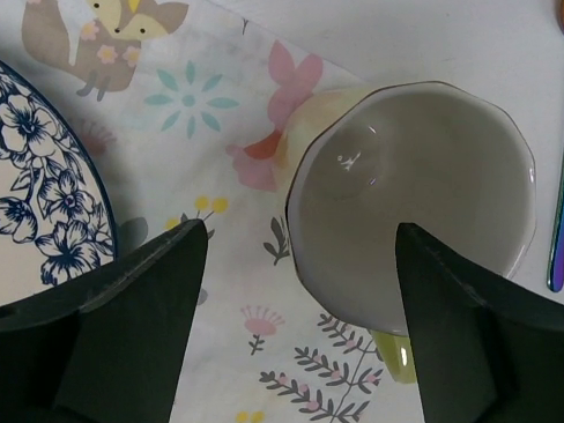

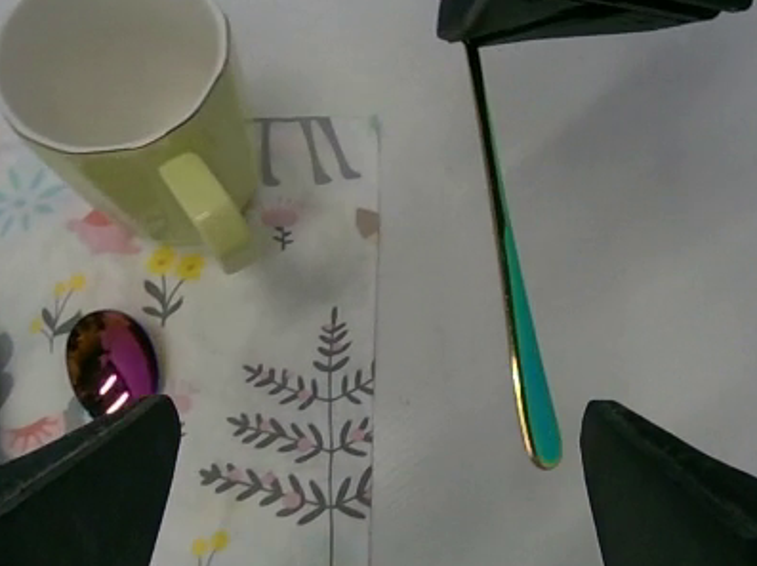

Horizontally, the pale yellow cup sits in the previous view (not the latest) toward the right.
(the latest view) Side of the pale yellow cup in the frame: left.
